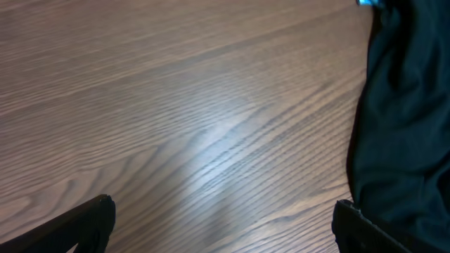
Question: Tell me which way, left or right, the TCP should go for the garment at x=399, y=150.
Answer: Right for the garment at x=399, y=150.

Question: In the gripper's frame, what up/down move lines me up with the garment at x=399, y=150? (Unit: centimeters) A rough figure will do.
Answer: The gripper should go 8 cm down.

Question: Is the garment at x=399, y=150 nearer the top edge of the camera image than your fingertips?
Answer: Yes.

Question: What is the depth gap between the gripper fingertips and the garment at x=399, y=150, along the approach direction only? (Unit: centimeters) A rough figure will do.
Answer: 18 cm along the approach axis.

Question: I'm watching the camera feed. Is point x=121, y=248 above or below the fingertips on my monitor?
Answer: In the picture, point x=121, y=248 is below the fingertips.

